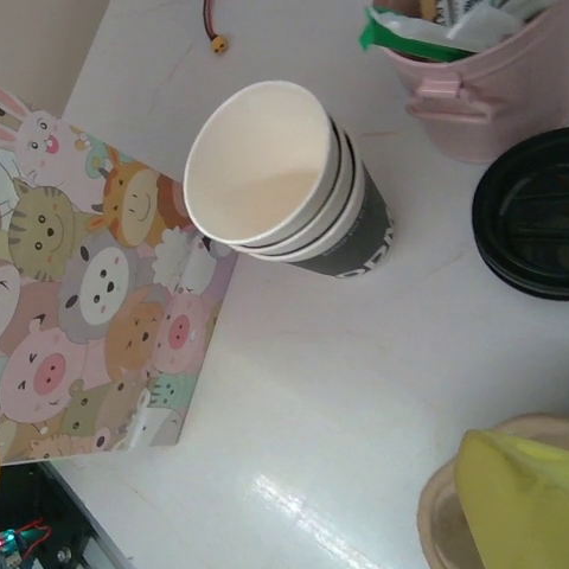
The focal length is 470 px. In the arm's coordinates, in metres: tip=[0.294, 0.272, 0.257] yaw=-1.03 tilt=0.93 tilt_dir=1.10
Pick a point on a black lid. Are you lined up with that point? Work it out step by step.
Black lid: at (537, 202)
Where the gripper would land if lowered vertically: (454, 428)
Gap right in the picture ≈ 0.064 m
Gap up in the picture ≈ 0.124 m
Picture right, in the arm's axes = (cos(yaw), sin(yaw)) = (cos(-1.03), sin(-1.03)) = (0.515, -0.857)
Picture up, in the arm's axes = (-sin(yaw), cos(yaw)) = (0.857, 0.515)
Move = gap right × picture right + gap up × picture up = 0.064 × (0.515, -0.857) + 0.124 × (0.857, 0.515) = (0.139, 0.009) m
Goal = tip + move = (0.294, 0.272) + (0.139, 0.009) = (0.433, 0.281) m
Distance to move = √(0.139² + 0.009²) = 0.139 m
Lined up (within 0.02 m)? 0.139 ≥ 0.02, so no
